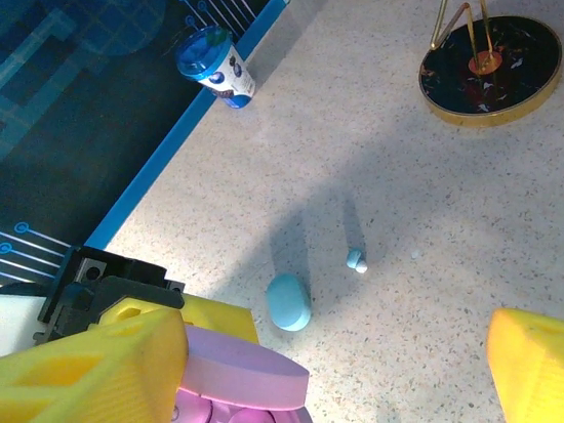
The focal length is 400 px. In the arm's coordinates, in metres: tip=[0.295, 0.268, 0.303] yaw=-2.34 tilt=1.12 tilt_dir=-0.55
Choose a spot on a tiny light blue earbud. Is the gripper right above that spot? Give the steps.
Tiny light blue earbud: pixel (356, 261)
Spot straight below the gripper: (490, 420)
Offset right in the image ≈ -0.099 m
Offset up in the image ≈ 0.145 m
Image right, in the arm's axes = (cos(yaw), sin(yaw)) = (cos(-2.34), sin(-2.34)) = (-0.696, -0.718)
Image up, in the arm's axes = (-sin(yaw), cos(yaw)) = (0.718, -0.696)
Move = offset right × image right + offset up × image up = -0.099 × (-0.696, -0.718) + 0.145 × (0.718, -0.696) = (0.173, -0.030) m
Goal = tip + move = (0.295, 0.268) + (0.173, -0.030) = (0.468, 0.238) m
Length of the move = √(0.173² + (-0.030)²) = 0.176 m
Lined up (within 0.02 m)? 0.176 ≥ 0.02, so no
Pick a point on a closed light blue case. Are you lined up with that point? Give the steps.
Closed light blue case: pixel (288, 301)
Spot straight below the gripper: (490, 420)
Offset right in the image ≈ -0.171 m
Offset up in the image ≈ 0.110 m
Image right, in the arm's axes = (cos(yaw), sin(yaw)) = (cos(-2.34), sin(-2.34)) = (-0.696, -0.718)
Image up, in the arm's axes = (-sin(yaw), cos(yaw)) = (0.718, -0.696)
Move = offset right × image right + offset up × image up = -0.171 × (-0.696, -0.718) + 0.110 × (0.718, -0.696) = (0.198, 0.046) m
Goal = tip + move = (0.295, 0.268) + (0.198, 0.046) = (0.493, 0.314) m
Length of the move = √(0.198² + 0.046²) = 0.203 m
Lined up (within 0.02 m)? 0.203 ≥ 0.02, so no
